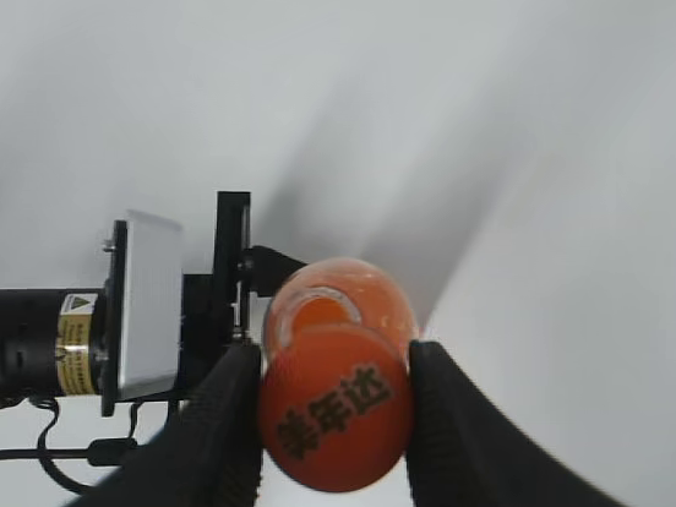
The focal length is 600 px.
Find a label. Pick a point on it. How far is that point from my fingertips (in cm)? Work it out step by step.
Where the fingertips would meet: at (337, 391), depth ≈ 12.1 cm
Label: at (72, 345), depth ≈ 29.1 cm
Forward = object depth - fingertip depth = 29.1 - 12.1 = 17.0 cm
Right of the fingertips ≈ -12.9 cm
Down from the fingertips ≈ 1.3 cm
Distance = √(forward² + right² + down²) = √(17.0² + (-12.9)² + 1.3²) = 21.4 cm
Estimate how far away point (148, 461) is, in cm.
7.9
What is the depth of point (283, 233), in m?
0.433
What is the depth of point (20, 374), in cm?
29.3
